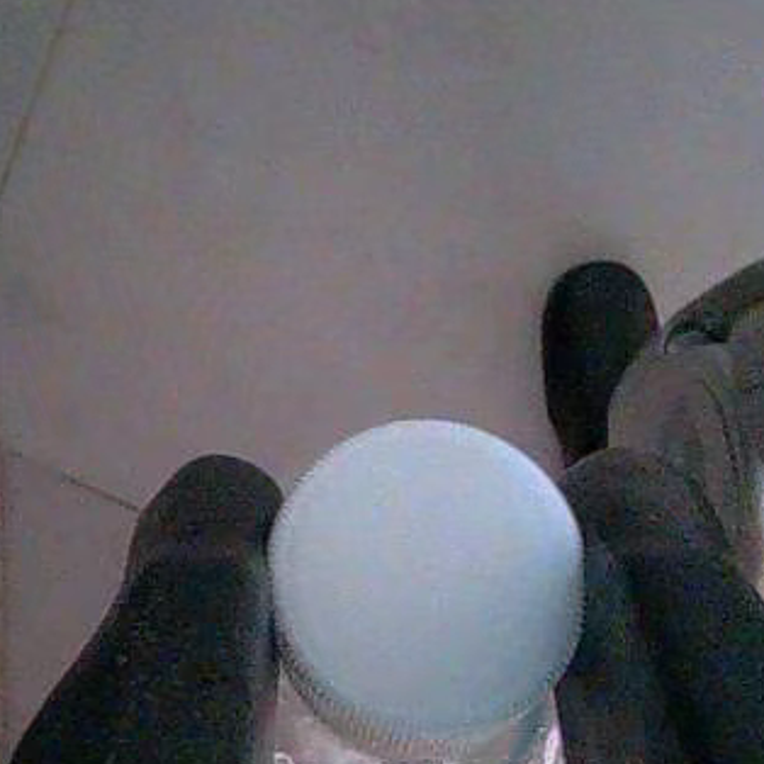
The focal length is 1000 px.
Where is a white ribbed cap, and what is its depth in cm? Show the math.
Position in the image: (427, 546)
Edges: (425, 422), (425, 750)
Span in the image = 750 - 422 = 328 px
Physical span ≈ 2.8 cm
Distance from the camera = focal length · physical span / span in the image = 1000 · 2.8 / 328 = 8.5 cm
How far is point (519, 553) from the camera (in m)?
0.08
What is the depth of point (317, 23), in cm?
58.7
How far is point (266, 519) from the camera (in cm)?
9.0
